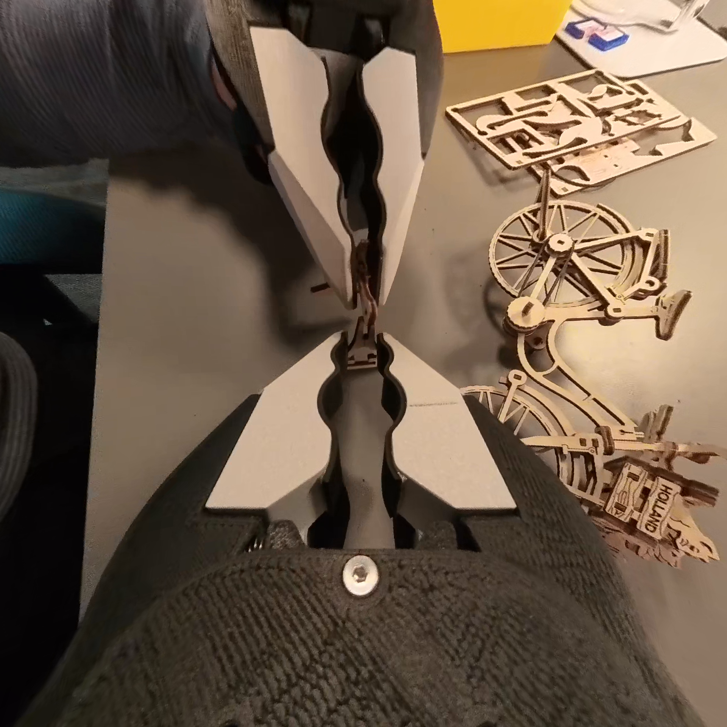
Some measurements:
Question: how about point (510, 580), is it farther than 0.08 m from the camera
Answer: No

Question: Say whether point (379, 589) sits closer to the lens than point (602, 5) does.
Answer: Yes

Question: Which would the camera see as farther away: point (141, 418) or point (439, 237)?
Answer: Point (439, 237)

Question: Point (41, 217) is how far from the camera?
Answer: 0.286 m

